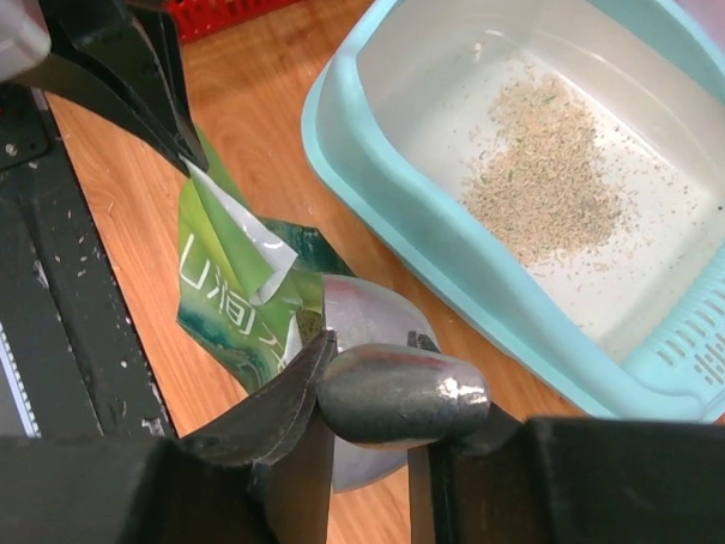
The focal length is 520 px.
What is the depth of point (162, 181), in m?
0.55
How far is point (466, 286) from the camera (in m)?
0.43
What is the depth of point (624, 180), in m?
0.57
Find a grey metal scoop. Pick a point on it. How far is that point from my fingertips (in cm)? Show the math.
Where the fingertips would meet: pixel (348, 347), depth: about 14.9 cm
Grey metal scoop: pixel (399, 393), depth: about 8.5 cm
Ahead = object depth - fingertip depth = 8.5 - 14.9 = -6.4 cm
Right of the fingertips: about 1.1 cm
Down from the fingertips: about 0.0 cm
Straight-line distance = sqrt(ahead^2 + right^2 + down^2) = sqrt((-6.4)^2 + 1.1^2 + 0.0^2) = 6.5 cm
